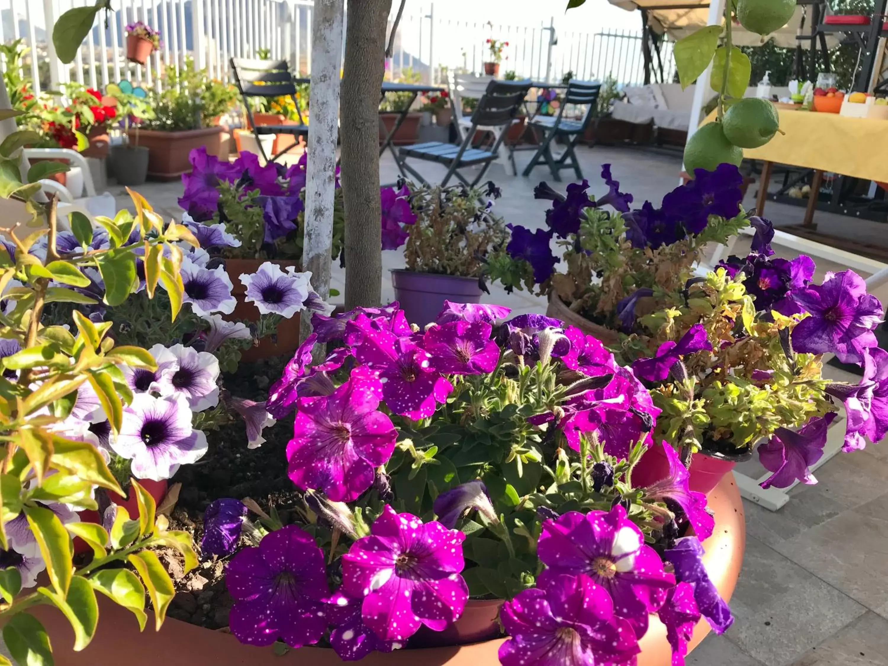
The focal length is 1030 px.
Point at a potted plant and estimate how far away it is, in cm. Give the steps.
Position in the image: (619, 246)
Opposite edges: (505, 285), (740, 202)
Apparent span = √((740 - 505)² + (285 - 202)²) = 249 px
Physical span ≈ 35.5 cm
Distance = focal length × physical span / apparent span = 1030 × 35.5 / 249 = 146.8 cm
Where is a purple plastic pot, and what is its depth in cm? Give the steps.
Position in the image: (431, 293)
Opposite edges: (394, 295), (480, 290)
Apparent span = √((480 - 394)² + (295 - 290)²) = 86 px
Physical span ≈ 15.6 cm
Distance = focal length × physical span / apparent span = 1030 × 15.6 / 86 = 186.8 cm
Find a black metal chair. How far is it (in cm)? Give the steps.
Position in the image: (482, 116)
Opposite edges: (419, 181), (530, 83)
Apparent span = √((530 - 419)² + (181 - 83)²) = 148 px
Physical span ≈ 67.6 cm
Distance = focal length × physical span / apparent span = 1030 × 67.6 / 148 = 470.5 cm
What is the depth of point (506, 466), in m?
1.054
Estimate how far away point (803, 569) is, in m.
1.682
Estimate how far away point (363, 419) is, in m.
0.948
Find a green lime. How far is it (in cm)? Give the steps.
Position in the image: (750, 122)
Opposite edges: (724, 130), (777, 114)
Apparent span = √((777 - 724)² + (130 - 114)²) = 55 px
Physical span ≈ 5.8 cm
Distance = focal length × physical span / apparent span = 1030 × 5.8 / 55 = 108.6 cm
